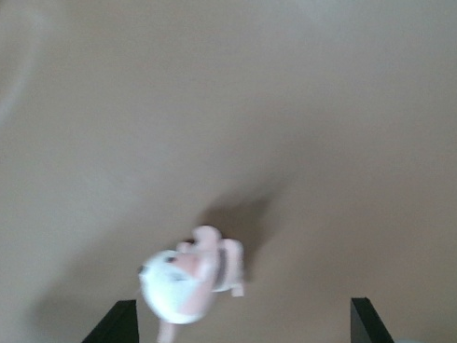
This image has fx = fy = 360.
The approach-axis offset between the TCP and the pink toy is 342 mm.
For alignment with the pink toy, the direction of travel is left.
